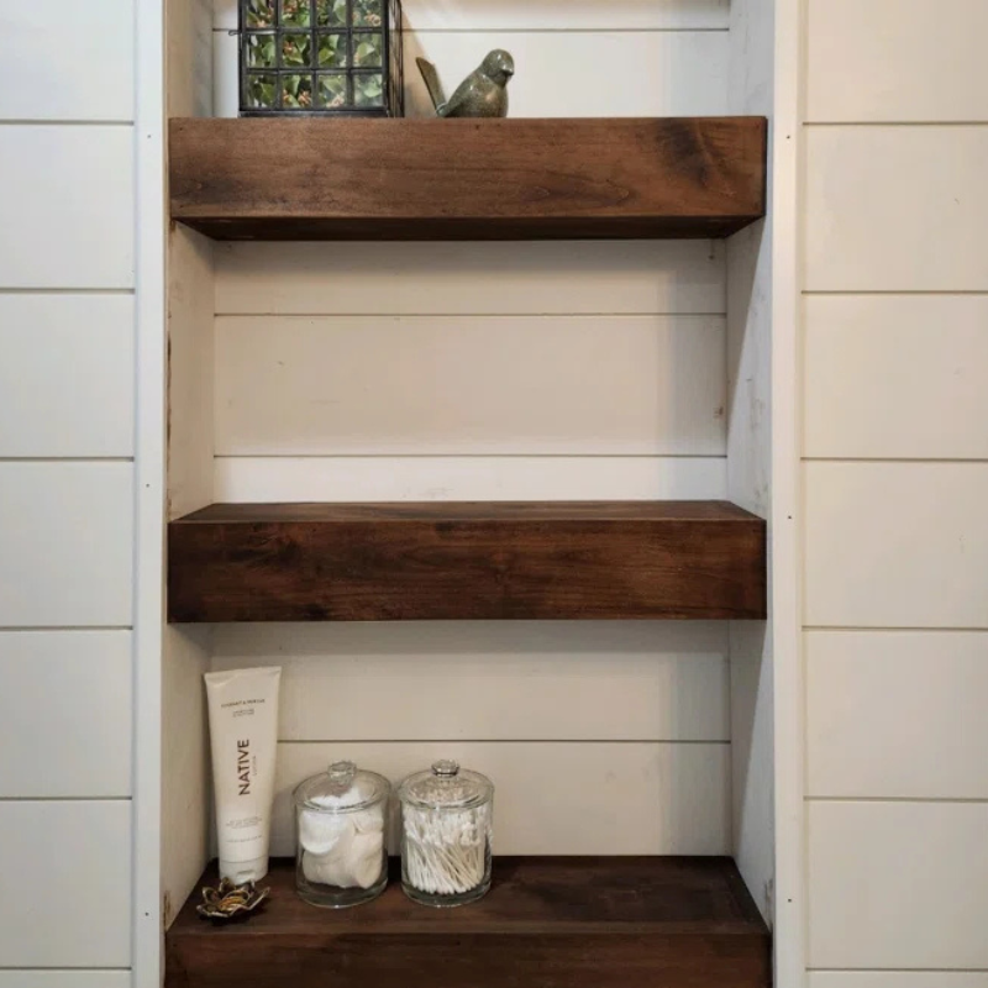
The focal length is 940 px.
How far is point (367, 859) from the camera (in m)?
0.931
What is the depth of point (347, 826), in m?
0.931
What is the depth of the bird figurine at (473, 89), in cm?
91.4
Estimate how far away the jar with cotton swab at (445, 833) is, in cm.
92.9
